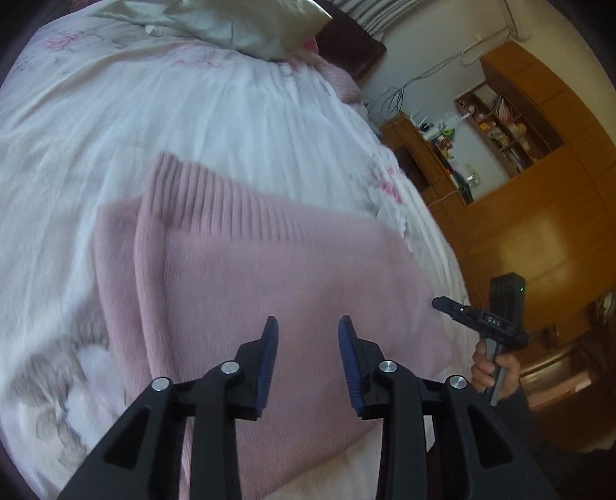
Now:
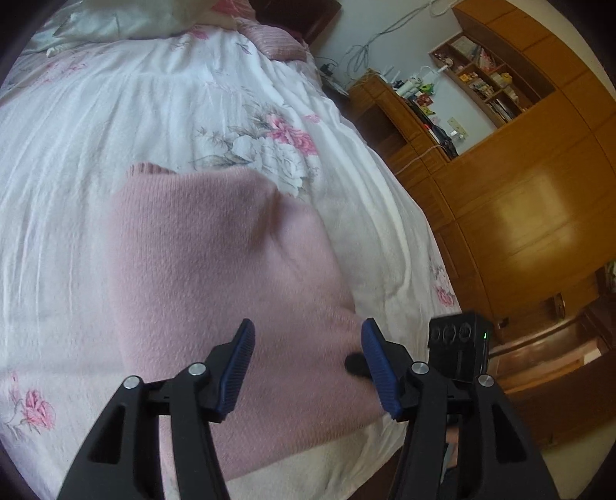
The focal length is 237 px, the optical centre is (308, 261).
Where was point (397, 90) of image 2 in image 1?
[424, 135]
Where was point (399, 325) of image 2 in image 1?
[450, 330]
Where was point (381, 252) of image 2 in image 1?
[439, 280]
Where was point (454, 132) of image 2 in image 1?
[470, 177]
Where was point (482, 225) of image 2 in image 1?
[490, 264]
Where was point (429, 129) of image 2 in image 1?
[450, 174]
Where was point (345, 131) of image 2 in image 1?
[405, 182]
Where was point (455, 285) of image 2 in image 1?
hidden
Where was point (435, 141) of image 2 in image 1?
[455, 186]
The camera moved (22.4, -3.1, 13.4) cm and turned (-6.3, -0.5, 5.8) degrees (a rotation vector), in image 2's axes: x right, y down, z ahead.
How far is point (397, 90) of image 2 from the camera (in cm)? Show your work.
Same point in image 1: (424, 135)
Lens distortion: too large to triangulate
Estimated depth ~ 156.7 cm
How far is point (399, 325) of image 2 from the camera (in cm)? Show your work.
Same point in image 1: (450, 330)
Lens distortion: too large to triangulate
Estimated depth ~ 39.4 cm
